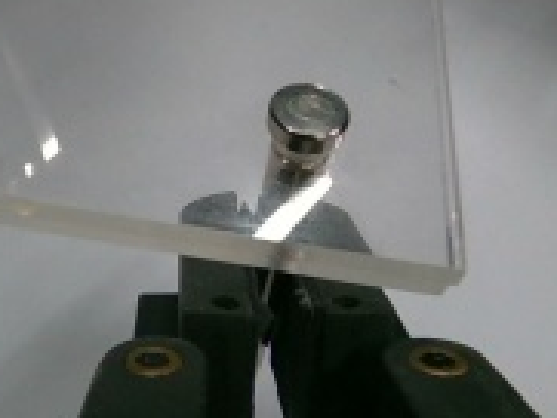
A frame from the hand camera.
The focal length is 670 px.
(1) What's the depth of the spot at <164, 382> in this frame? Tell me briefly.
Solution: Estimated at 66 millimeters.
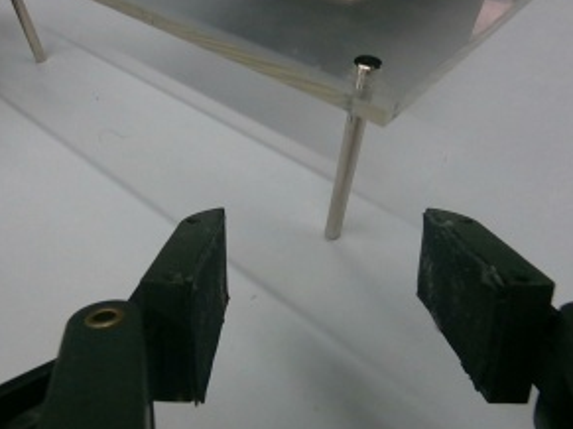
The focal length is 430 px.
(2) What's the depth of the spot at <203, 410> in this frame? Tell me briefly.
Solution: Estimated at 131 millimeters.
